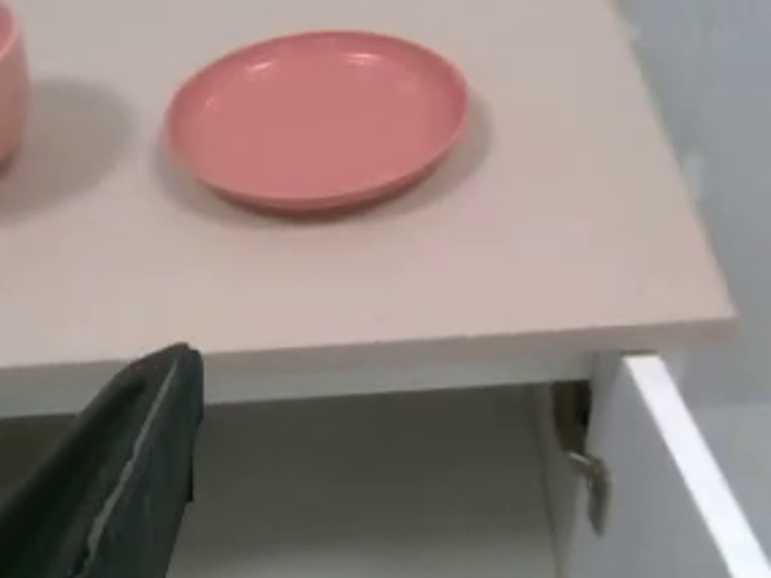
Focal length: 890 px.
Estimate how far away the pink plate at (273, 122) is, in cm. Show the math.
Physical span ≈ 16.7 cm
Opposite edges: (166, 122), (465, 122)
Span in the image = 465 − 166 = 299 px
Distance from the camera = focal length × physical span ÷ span in the image = 890 × 16.7 ÷ 299 = 49.7 cm
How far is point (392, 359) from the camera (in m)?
0.414
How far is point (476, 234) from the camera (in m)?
0.462
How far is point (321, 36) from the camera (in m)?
0.554
